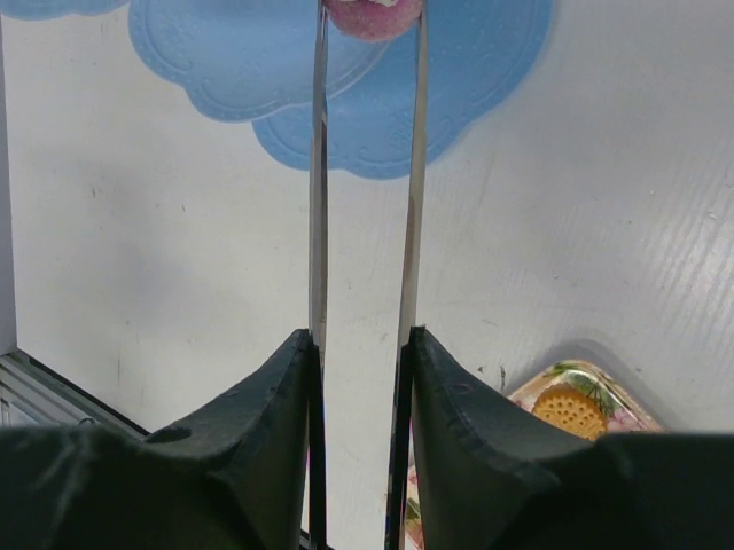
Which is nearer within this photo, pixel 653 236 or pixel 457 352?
pixel 653 236

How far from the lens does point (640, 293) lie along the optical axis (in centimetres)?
29.8

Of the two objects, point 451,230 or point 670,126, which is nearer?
point 670,126

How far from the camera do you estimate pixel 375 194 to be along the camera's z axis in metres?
0.368

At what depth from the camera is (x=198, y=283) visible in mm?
474

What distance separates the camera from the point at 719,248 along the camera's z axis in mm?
275

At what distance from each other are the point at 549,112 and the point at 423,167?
0.289 feet

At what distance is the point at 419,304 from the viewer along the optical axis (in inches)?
14.55

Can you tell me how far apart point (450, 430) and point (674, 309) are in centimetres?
27.3

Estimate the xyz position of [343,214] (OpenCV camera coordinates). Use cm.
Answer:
(-1.8, -4.7, 38.5)

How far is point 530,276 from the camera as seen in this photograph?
0.327m

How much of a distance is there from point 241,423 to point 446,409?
3.5 cm

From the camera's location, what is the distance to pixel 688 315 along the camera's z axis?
0.289 m

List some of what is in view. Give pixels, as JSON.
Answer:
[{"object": "pink sweet", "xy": [372, 14]}]

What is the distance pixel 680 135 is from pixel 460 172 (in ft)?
0.418

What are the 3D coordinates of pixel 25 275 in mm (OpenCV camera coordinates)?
(-431, 1, 619)

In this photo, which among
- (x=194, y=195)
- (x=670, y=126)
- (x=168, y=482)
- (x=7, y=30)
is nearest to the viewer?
(x=168, y=482)

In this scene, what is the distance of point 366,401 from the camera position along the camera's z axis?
410 millimetres
